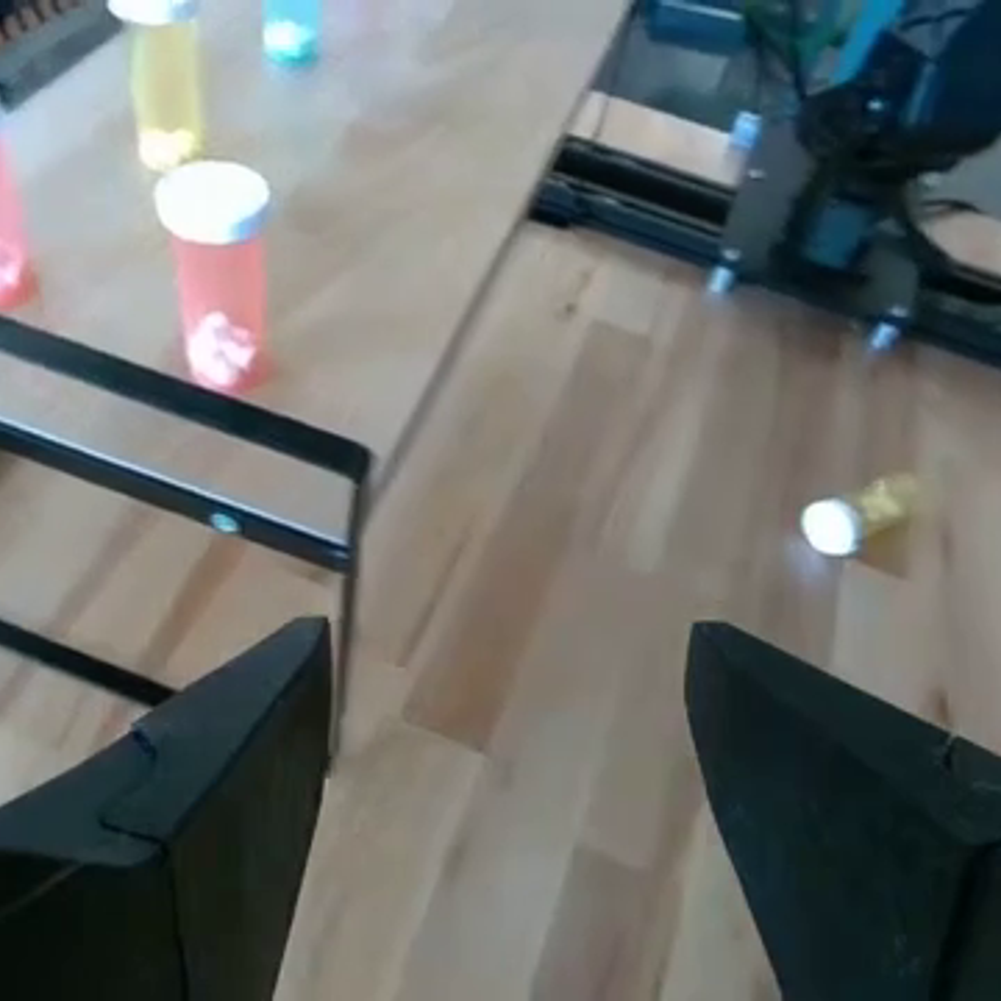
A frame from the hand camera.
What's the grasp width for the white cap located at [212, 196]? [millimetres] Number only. 27
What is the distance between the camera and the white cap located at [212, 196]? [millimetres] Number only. 224
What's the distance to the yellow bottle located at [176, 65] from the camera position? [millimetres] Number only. 308
